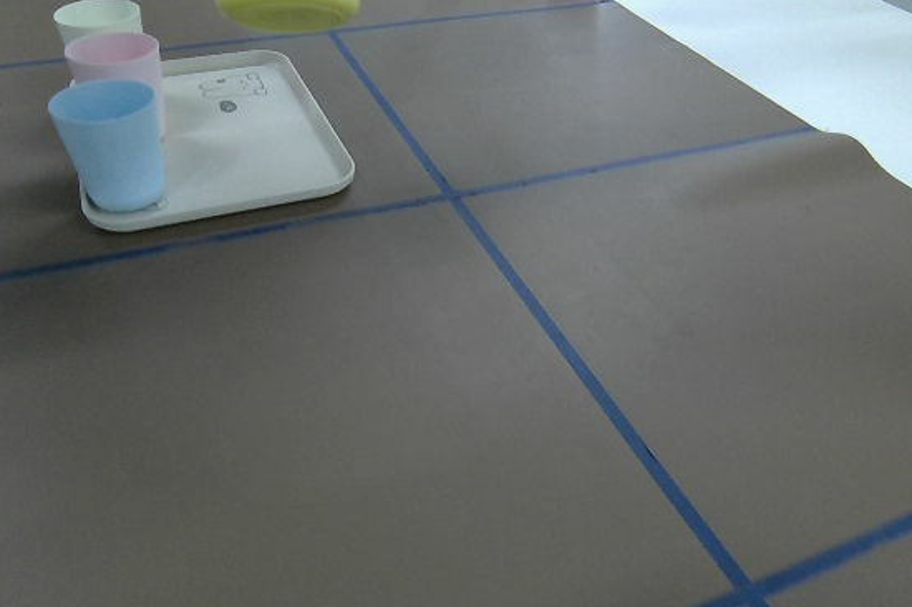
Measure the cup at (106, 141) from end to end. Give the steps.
Actual size ≈ 10.3 cm
Opposite edges: (98, 82), (117, 211)
Size in pixels = sqrt((117 - 98)^2 + (211 - 82)^2) = 130 px
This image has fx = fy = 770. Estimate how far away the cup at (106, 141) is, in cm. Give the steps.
Distance = focal length * actual size / size in pixels = 770 * 10.3 / 130 = 61.0 cm
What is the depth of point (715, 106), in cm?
80.9
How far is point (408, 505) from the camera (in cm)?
41.6
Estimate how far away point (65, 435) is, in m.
0.445
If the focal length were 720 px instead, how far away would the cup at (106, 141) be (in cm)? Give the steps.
Distance = focal length * actual size / size in pixels = 720 * 10.3 / 130 = 57.0 cm
